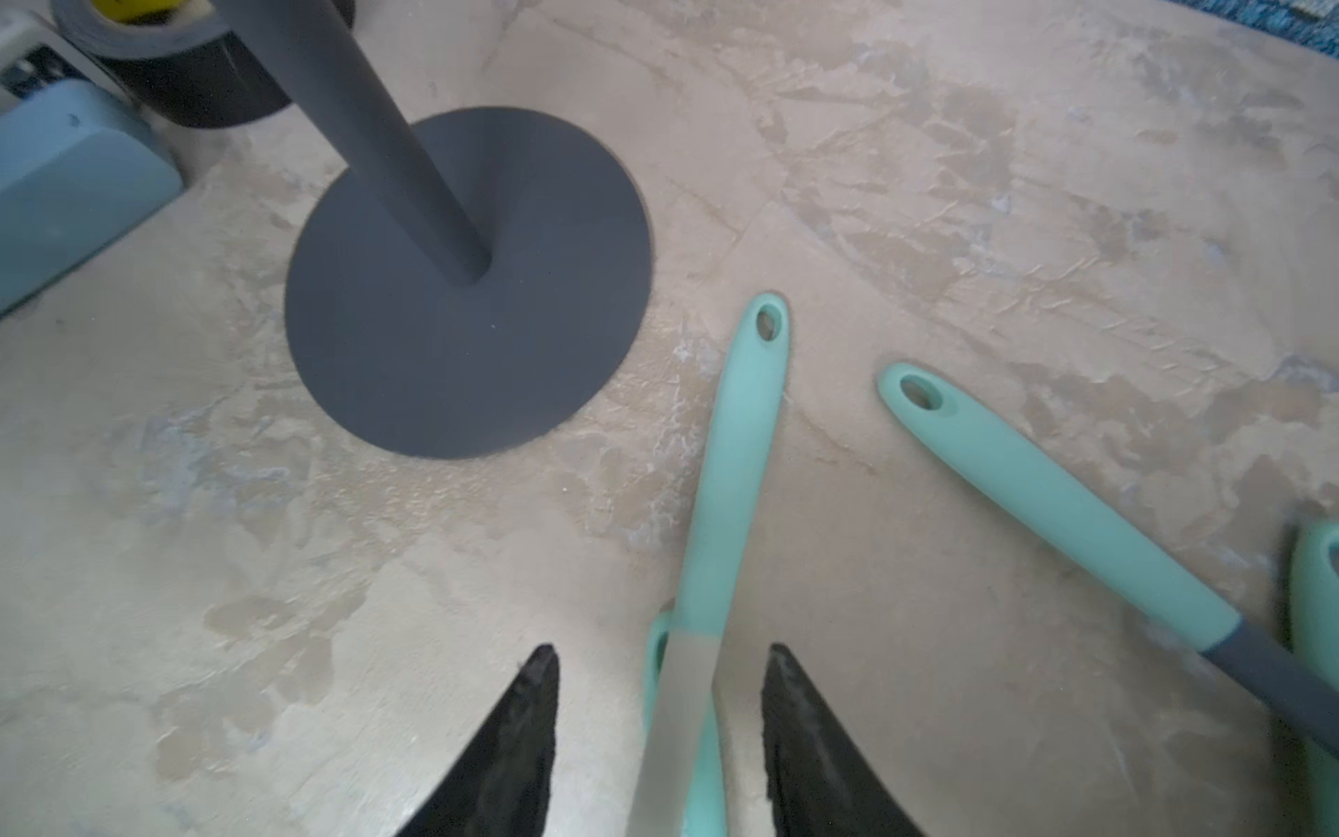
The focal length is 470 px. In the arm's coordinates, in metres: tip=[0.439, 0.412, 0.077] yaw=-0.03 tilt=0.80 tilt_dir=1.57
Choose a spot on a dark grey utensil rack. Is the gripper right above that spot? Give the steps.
Dark grey utensil rack: at (435, 363)
Where the gripper would land: (670, 654)
Error right in the image ≈ -0.086 m
Error up in the image ≈ 0.088 m
Image right, in the arm's axes = (cos(yaw), sin(yaw)) = (cos(-0.03), sin(-0.03)) = (1.000, -0.030)
Image up, in the arm's axes = (-sin(yaw), cos(yaw)) = (0.030, 1.000)
Move = error right · image right + error up · image up = -0.086 · (1.000, -0.030) + 0.088 · (0.030, 1.000) = (-0.083, 0.091) m
Target = tip + move = (0.439, 0.412) + (-0.083, 0.091) = (0.356, 0.503) m
Distance to move = √((-0.083)² + 0.091²) = 0.123 m
Lined up (within 0.02 m)? 0.123 ≥ 0.02, so no
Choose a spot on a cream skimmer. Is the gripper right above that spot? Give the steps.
Cream skimmer: at (733, 463)
Where the gripper would land: (670, 654)
Error right in the image ≈ 0.019 m
Error up in the image ≈ 0.053 m
Image right, in the arm's axes = (cos(yaw), sin(yaw)) = (cos(-0.03), sin(-0.03)) = (1.000, -0.030)
Image up, in the arm's axes = (-sin(yaw), cos(yaw)) = (0.030, 1.000)
Move = error right · image right + error up · image up = 0.019 · (1.000, -0.030) + 0.053 · (0.030, 1.000) = (0.021, 0.052) m
Target = tip + move = (0.439, 0.412) + (0.021, 0.052) = (0.460, 0.464) m
Distance to move = √(0.021² + 0.052²) = 0.056 m
Lined up (within 0.02 m)? 0.056 ≥ 0.02, so no
